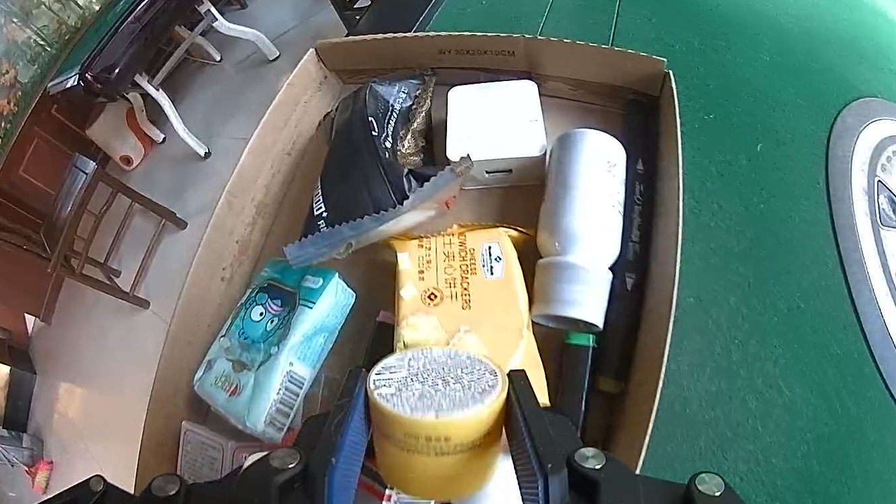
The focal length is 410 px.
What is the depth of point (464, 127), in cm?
18.2
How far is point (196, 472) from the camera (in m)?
0.147
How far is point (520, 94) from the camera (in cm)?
18.2
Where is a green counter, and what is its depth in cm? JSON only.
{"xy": [743, 101], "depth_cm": 17.8}
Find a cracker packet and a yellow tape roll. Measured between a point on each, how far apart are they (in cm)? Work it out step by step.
Cracker packet: at (462, 288), depth ≈ 15.1 cm
Yellow tape roll: at (438, 422), depth ≈ 9.4 cm
Difference across the image ≈ 3.1 cm
Depth difference = 15.1 - 9.4 = 5.7 cm
Straight-line distance = √(difference across the image² + depth difference²) = √(3.1² + 5.7²) = 6.5 cm
